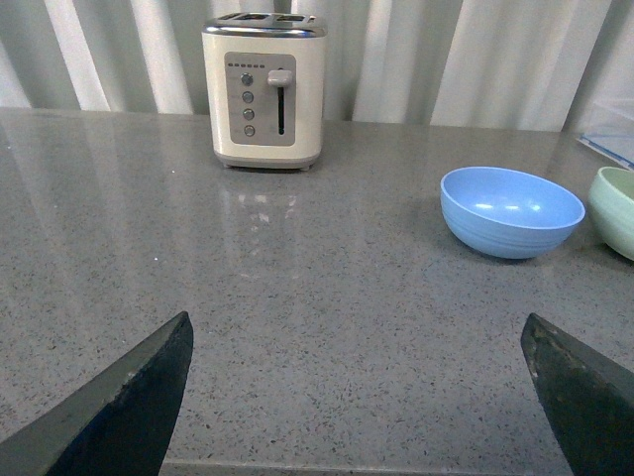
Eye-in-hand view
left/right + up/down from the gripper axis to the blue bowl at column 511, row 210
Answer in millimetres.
Right 209 mm, down 118 mm.

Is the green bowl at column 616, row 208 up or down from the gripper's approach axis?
Down.

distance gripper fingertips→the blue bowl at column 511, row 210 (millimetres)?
400 mm.

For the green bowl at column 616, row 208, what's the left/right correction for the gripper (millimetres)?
Right 272 mm.

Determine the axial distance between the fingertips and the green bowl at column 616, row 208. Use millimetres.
255 mm.

